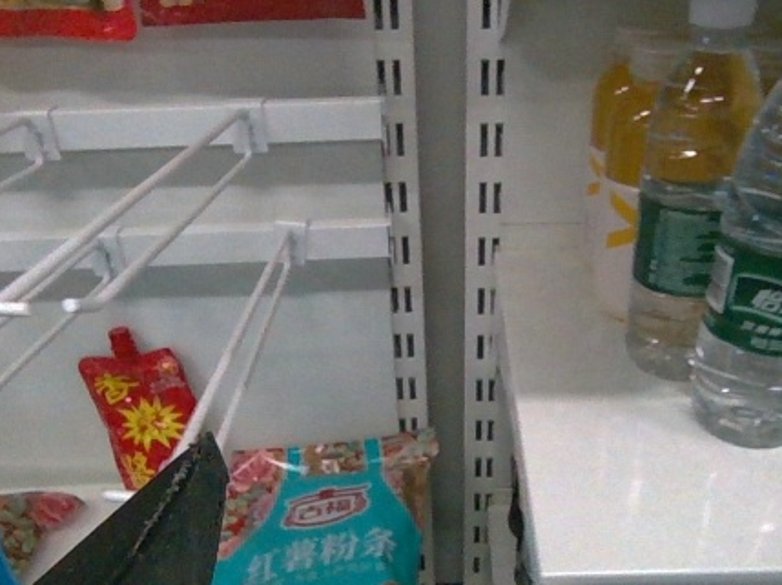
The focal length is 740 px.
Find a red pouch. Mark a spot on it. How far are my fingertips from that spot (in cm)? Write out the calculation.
Where the fingertips would meet: at (519, 471), depth ~ 10.0 cm
Red pouch: at (141, 394), depth ~ 66.6 cm
Forward = object depth - fingertip depth = 66.6 - 10.0 = 56.6 cm
Right of the fingertips ~ -29.3 cm
Down from the fingertips ~ 5.9 cm
Distance = sqrt(forward**2 + right**2 + down**2) = sqrt(56.6**2 + (-29.3)**2 + 5.9**2) = 64.0 cm
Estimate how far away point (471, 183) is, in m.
0.603
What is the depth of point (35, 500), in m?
0.649
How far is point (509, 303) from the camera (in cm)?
54.7
